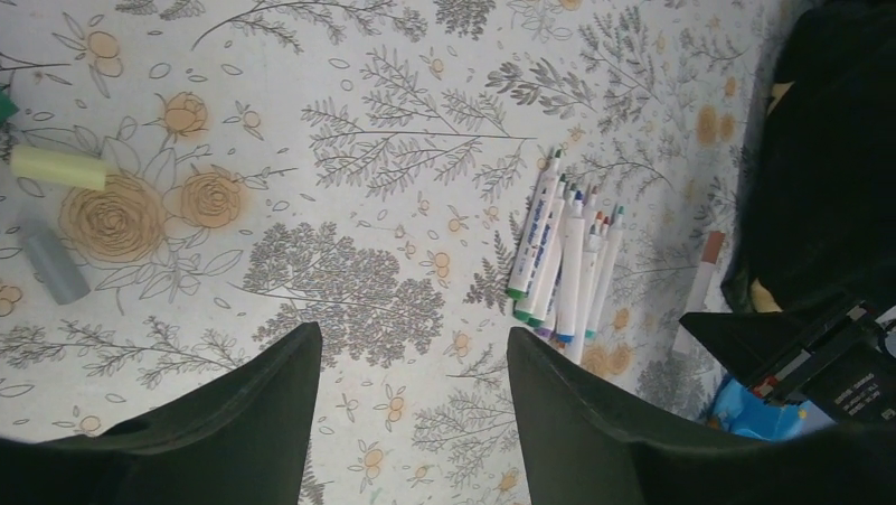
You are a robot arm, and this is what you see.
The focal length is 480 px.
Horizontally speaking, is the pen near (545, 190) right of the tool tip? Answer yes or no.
yes
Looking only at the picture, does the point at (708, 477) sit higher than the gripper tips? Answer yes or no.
no
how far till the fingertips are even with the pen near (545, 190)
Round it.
0.18 metres
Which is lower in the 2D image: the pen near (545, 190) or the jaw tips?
the jaw tips
